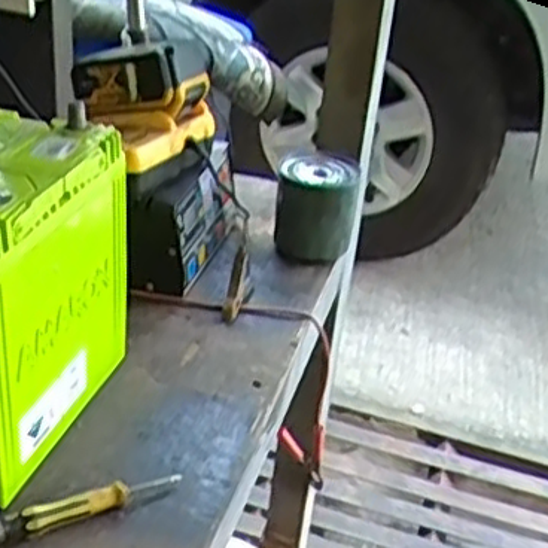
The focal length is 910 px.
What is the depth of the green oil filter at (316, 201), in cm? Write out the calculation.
Edges: (316, 151), (316, 263)
True span: about 11.4 cm
Span in the image = 263 - 151 = 112 px
Depth = focal length * true span / span in the image = 910 * 11.4 / 112 = 92.6 cm
